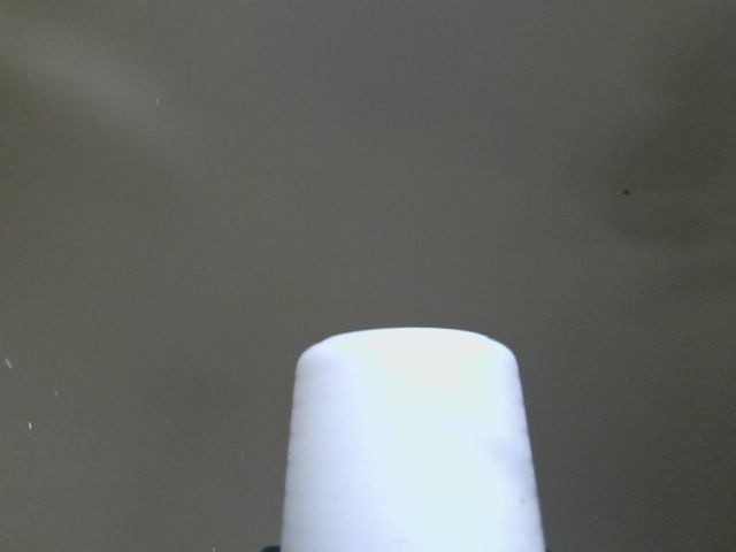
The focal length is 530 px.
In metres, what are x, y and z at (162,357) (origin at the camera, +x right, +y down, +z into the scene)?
(-0.129, 0.049, 0.336)

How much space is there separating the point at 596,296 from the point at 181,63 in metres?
0.28

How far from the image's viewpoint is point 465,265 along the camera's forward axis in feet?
1.05

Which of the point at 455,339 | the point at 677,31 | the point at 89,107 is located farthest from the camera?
the point at 89,107

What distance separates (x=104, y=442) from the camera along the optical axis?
1.122 feet

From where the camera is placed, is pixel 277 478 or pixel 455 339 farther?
pixel 277 478

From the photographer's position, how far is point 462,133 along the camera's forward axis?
31.5 centimetres

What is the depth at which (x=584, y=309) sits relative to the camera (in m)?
0.32

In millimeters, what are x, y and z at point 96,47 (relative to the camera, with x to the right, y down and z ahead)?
(-168, -142, 328)

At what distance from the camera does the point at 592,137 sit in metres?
0.31

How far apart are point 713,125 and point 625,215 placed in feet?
0.23

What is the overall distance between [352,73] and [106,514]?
1.046ft

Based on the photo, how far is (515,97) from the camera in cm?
31.1

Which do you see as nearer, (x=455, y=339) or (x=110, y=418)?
(x=455, y=339)

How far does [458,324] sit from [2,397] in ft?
0.97

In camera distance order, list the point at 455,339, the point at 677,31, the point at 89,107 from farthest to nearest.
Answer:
the point at 89,107, the point at 677,31, the point at 455,339

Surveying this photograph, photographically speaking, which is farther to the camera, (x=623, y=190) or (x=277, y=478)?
(x=277, y=478)

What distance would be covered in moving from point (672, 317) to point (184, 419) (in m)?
0.30

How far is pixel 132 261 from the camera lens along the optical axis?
334 mm

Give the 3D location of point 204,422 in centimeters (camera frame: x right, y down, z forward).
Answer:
(-10.3, 9.0, 33.7)

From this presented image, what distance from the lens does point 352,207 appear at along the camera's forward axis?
32.3 cm

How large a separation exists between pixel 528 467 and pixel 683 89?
0.903 ft

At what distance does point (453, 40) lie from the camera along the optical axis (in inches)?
12.29
